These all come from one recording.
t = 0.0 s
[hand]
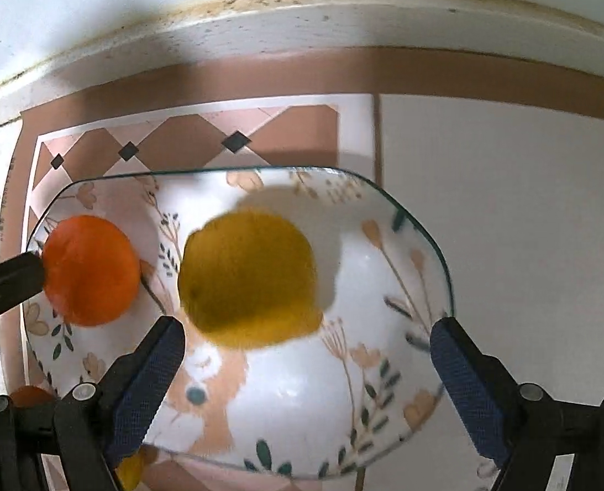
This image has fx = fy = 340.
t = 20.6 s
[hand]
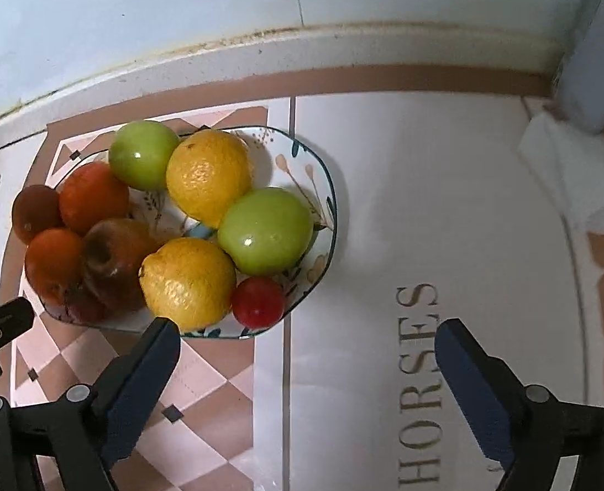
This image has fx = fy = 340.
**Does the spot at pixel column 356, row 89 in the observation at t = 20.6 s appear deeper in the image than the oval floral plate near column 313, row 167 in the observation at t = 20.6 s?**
yes

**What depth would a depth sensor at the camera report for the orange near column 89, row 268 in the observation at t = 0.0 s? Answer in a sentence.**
I'd say 15.1 cm.

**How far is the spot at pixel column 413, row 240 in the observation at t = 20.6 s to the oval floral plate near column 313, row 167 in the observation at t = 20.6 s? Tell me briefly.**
roughly 8.8 cm

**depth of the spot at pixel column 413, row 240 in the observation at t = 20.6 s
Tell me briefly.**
23.6 cm, roughly.

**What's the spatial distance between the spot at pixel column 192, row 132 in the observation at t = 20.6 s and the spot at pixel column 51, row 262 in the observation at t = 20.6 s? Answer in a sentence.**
They're about 17.3 cm apart.

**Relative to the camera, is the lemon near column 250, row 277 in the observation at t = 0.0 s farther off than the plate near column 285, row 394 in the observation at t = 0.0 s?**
no

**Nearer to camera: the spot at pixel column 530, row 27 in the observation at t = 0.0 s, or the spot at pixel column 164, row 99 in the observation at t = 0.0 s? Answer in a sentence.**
The closer one is the spot at pixel column 530, row 27 in the observation at t = 0.0 s.

